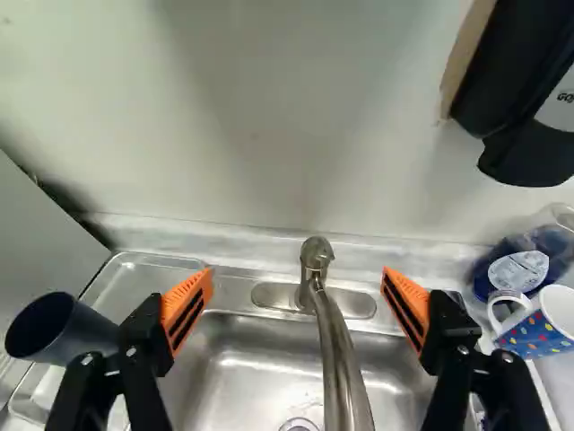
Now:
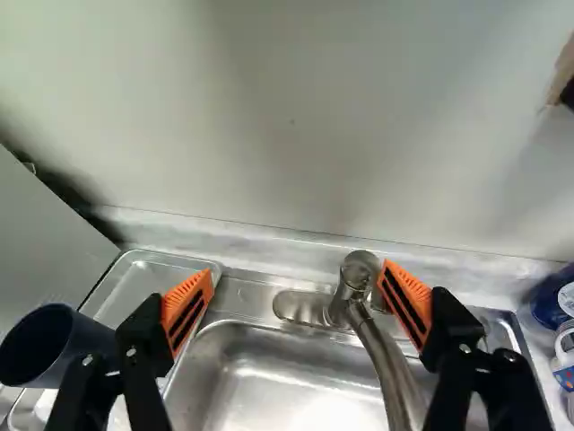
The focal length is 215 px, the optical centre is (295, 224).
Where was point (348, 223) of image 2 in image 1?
[312, 219]
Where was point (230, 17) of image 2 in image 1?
[199, 62]
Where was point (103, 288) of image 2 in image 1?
[96, 287]
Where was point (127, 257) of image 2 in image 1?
[118, 259]
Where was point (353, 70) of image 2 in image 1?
[294, 99]
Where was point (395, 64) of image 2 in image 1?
[323, 94]
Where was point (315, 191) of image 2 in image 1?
[280, 193]
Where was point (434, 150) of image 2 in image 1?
[365, 156]
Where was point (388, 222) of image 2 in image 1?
[344, 217]
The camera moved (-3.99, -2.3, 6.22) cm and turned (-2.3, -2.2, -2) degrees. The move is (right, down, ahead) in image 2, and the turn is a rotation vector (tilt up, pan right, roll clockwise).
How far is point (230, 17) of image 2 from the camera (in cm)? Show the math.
In image 1: (199, 62)
Lens distortion: small
Without the rotation = (199, 62) rotated by (2.3, 2.2, 2) degrees = (212, 48)
Parallax in y = 48 - 17 = 31 px
Pixels from centre = 48 - 224 = -176 px
Depth = (focal length · move down - pixels from centre · move ahead) / parallax = (215 · (-2.3) - (-176) · 6.22) / 31 = (-494.5 - (-1094.72)) / 31 = 600.22 / 31 = 19.4 cm
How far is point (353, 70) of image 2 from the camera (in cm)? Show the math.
In image 1: (294, 99)
Lens distortion: small
Without the rotation = (294, 99) rotated by (2.3, 2.2, 2) degrees = (307, 87)
Parallax in x = 307 - 353 = -46 px
Pixels from centre = 307 - 295 = 12 px
Depth = (focal length · move right - pixels from centre · move ahead) / parallax = (215 · (-3.99) - 12 · 6.22) / (-46) = (-857.85 - 74.64) / (-46) = -932.49 / (-46) = 20.3 cm
